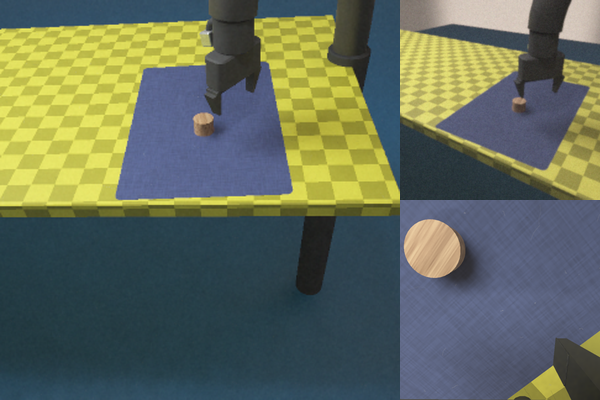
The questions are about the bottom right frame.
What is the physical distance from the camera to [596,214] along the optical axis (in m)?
0.143

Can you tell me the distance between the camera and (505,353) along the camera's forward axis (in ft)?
0.553

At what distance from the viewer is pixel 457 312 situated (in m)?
0.156

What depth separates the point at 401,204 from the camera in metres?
0.132

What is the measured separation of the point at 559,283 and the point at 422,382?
6.03 inches

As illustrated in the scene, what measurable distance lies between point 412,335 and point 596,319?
0.526 feet

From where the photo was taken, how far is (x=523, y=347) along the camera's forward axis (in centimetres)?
16.8

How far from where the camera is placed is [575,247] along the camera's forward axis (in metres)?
0.148

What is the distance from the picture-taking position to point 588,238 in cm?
14.7

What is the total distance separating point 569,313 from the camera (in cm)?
16.2

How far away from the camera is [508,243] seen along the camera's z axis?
0.144 meters

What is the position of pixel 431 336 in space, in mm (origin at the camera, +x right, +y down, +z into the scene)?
(-60, 32, 160)

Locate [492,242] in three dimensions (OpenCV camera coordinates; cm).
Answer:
(-0.6, -4.4, 14.3)

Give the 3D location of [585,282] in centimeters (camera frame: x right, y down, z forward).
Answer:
(6.9, -1.4, 15.6)
